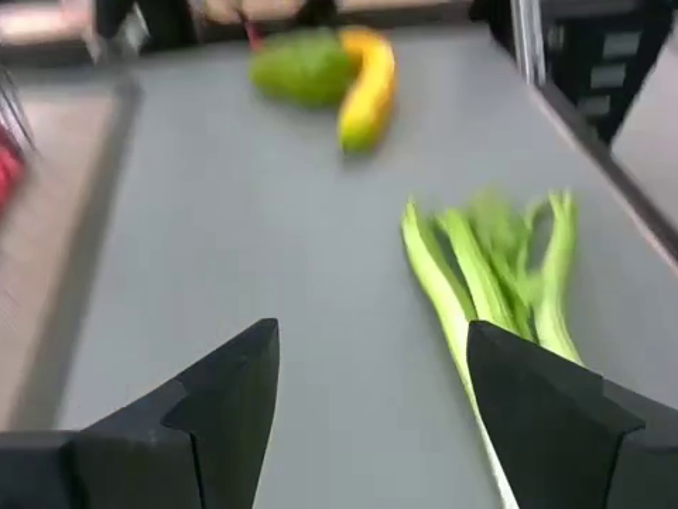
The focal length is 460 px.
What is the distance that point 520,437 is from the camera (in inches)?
3.24

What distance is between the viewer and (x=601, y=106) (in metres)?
0.61

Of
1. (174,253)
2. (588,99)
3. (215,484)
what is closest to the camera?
(215,484)

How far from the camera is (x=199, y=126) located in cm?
41.2

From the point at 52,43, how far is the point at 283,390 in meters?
0.48

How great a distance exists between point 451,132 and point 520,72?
131mm

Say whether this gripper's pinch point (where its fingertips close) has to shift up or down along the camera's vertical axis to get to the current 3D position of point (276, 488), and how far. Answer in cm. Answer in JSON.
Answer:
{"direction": "down", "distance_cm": 8.2}

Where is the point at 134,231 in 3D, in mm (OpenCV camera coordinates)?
(-142, -16, 316)

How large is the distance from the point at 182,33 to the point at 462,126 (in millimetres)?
304

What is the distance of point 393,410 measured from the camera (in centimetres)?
21.8

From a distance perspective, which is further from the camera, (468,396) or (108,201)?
(108,201)

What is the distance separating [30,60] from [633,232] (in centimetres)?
57.5

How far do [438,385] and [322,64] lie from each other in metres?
0.30

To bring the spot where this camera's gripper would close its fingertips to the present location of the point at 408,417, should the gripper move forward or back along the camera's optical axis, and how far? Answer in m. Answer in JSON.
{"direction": "forward", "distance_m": 0.106}

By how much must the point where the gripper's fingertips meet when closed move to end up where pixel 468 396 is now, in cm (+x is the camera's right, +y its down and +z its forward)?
(5.4, 4.9, 11.2)

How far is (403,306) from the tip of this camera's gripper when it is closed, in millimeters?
150

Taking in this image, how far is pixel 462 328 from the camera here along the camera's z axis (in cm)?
22.4

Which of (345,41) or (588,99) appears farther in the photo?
(588,99)

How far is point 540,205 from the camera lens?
31.3 centimetres

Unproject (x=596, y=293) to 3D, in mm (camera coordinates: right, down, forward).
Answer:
(148, 22, 263)

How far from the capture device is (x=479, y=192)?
1.127 feet

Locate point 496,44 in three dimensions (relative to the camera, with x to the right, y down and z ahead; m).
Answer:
(0.171, -0.228, 0.498)

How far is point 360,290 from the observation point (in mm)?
265

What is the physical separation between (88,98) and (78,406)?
0.34 metres

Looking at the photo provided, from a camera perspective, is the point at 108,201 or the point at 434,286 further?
the point at 108,201

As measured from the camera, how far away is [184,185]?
35.7 centimetres

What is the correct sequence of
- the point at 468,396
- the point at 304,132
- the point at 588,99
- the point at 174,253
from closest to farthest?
the point at 468,396, the point at 174,253, the point at 304,132, the point at 588,99
